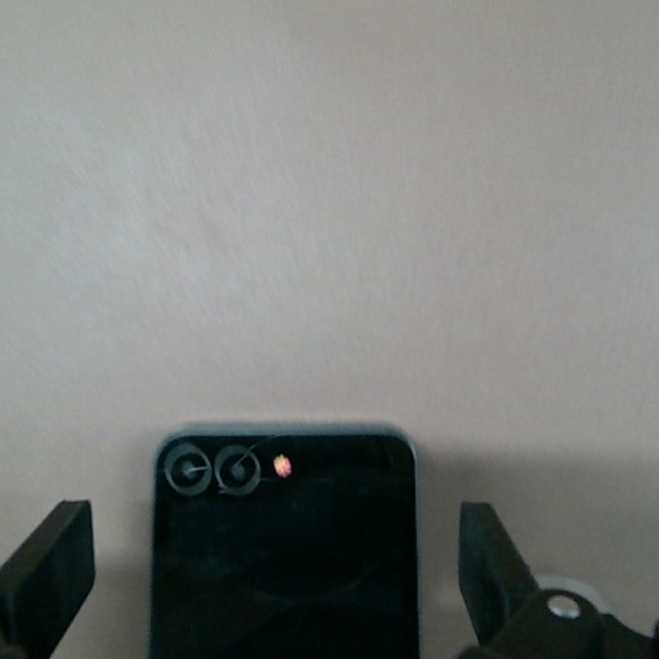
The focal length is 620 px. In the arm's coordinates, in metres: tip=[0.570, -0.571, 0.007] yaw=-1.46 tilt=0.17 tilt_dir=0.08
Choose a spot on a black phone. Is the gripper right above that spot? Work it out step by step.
Black phone: pixel (284, 558)
Where the gripper would land: (278, 510)
Offset right in the picture ~ 0.002 m
Offset up in the picture ~ -0.013 m
Picture right, in the arm's axes = (cos(yaw), sin(yaw)) = (cos(-1.46), sin(-1.46)) = (0.111, -0.994)
Picture up, in the arm's axes = (-sin(yaw), cos(yaw)) = (0.994, 0.111)
Move = offset right * picture right + offset up * picture up = 0.002 * (0.111, -0.994) + (-0.013) * (0.994, 0.111) = (-0.013, -0.003) m
Target = tip + move = (0.570, -0.571) + (-0.013, -0.003) = (0.557, -0.574) m
Distance to move = sqrt((-0.013)**2 + (-0.003)**2) = 0.013 m
Lined up (within 0.02 m)? 0.013 < 0.02, so yes
